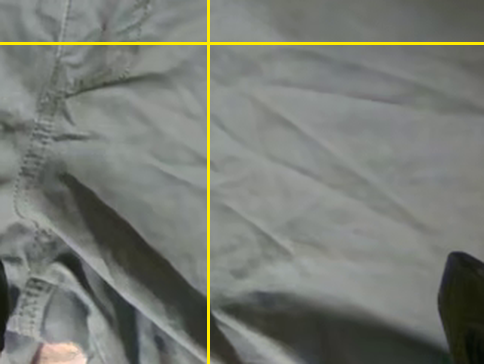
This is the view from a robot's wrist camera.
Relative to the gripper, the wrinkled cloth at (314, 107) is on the right.
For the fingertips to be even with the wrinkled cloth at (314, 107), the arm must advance 5 inches.
